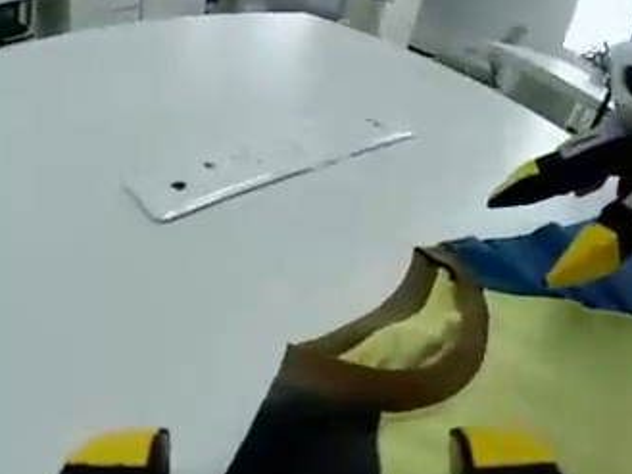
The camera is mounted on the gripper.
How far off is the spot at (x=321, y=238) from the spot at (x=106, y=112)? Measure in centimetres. I get 25.3 centimetres.
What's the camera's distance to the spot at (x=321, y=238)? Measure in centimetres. 25.2 centimetres from the camera.
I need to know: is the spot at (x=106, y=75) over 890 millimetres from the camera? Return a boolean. False
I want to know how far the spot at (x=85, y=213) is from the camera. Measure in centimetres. Close to 22.7 centimetres.
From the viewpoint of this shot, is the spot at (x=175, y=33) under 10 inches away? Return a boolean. False
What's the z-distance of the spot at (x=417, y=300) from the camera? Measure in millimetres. 219 millimetres, roughly.
